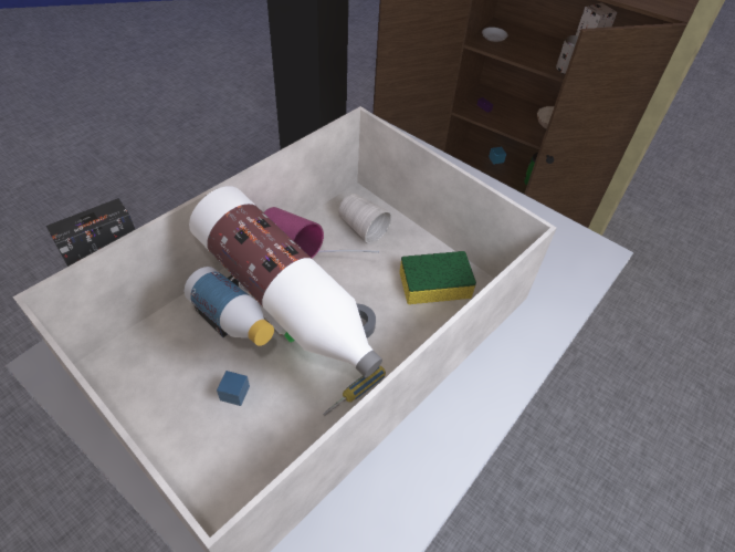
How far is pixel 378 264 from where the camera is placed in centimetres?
97.6

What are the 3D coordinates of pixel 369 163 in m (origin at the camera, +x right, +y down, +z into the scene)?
(0.004, -0.208, 1.043)

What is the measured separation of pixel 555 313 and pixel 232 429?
534 millimetres

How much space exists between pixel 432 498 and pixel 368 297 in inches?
12.93

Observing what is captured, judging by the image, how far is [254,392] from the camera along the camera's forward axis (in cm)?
81.6

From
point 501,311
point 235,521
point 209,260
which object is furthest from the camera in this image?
point 209,260

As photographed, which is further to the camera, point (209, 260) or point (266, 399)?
point (209, 260)

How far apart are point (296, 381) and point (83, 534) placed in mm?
1080

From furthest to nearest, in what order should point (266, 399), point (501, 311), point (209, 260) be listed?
point (209, 260), point (501, 311), point (266, 399)

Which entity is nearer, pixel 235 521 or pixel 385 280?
pixel 235 521

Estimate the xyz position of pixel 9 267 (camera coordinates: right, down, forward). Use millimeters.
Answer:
(-1292, -32, 2066)

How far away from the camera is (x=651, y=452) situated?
1.727 m

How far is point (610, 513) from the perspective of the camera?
1609mm

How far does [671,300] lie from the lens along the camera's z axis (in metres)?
2.106

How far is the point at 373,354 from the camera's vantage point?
679mm

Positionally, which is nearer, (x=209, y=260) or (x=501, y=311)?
(x=501, y=311)

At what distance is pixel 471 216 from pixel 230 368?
446 millimetres

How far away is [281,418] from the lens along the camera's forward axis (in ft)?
2.599

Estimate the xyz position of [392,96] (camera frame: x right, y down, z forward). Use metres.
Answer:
(0.096, -0.673, 2.124)

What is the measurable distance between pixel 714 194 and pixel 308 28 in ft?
6.226

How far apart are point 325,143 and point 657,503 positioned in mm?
1423

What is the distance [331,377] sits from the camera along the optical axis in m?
0.835

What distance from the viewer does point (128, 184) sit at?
7.767ft
